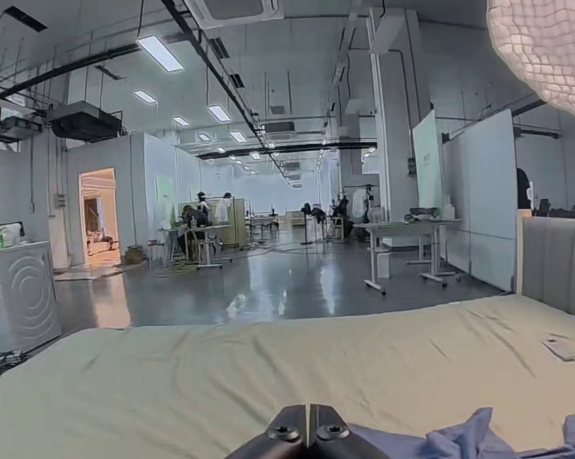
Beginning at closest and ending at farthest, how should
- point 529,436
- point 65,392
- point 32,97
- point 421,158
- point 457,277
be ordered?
1. point 529,436
2. point 65,392
3. point 457,277
4. point 421,158
5. point 32,97

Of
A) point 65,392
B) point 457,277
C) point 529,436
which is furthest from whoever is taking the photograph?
point 457,277

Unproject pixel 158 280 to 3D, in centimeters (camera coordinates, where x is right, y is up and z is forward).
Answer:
(-208.3, -79.4, 510.5)

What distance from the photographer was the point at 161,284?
477.9 cm

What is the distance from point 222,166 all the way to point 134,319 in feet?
17.755

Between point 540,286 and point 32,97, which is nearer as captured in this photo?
point 540,286

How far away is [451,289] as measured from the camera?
10.696 feet

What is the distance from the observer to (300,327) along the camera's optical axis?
1178mm

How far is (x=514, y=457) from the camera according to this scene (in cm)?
36.8

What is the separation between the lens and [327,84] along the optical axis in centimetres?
843.4

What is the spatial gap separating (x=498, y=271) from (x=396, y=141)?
3916mm

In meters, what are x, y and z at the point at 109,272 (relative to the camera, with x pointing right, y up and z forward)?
(-3.554, -0.788, 6.043)

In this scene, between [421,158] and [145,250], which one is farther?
[145,250]

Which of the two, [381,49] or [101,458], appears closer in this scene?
[101,458]

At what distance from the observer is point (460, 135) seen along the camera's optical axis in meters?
3.690

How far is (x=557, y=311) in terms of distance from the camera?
0.957m

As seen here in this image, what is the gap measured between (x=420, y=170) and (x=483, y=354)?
4261 millimetres

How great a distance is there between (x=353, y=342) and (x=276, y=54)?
826.3cm

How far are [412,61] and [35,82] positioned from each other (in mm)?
7156

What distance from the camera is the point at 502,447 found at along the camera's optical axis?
40.3 centimetres

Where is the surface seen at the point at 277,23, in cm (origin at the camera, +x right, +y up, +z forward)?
(-27.5, 454.7, 651.6)

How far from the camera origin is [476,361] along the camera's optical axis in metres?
0.742

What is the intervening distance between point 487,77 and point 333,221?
5413 millimetres
